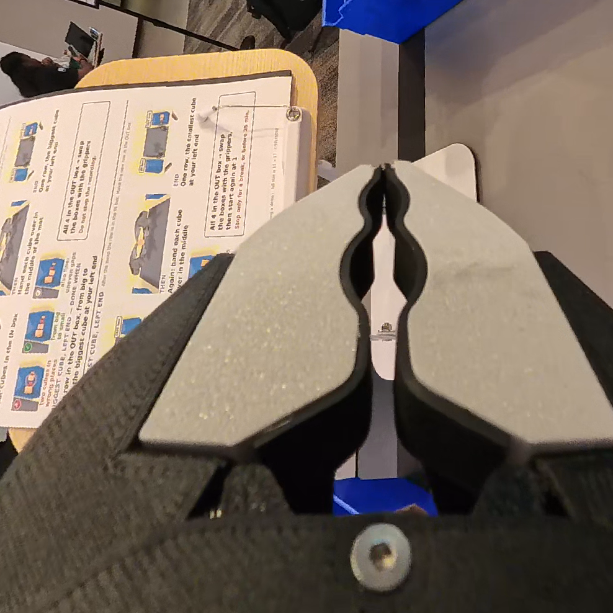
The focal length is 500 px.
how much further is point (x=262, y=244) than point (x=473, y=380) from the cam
About 0.027 metres
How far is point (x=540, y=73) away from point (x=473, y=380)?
About 0.406 metres
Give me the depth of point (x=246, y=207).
About 0.404 metres
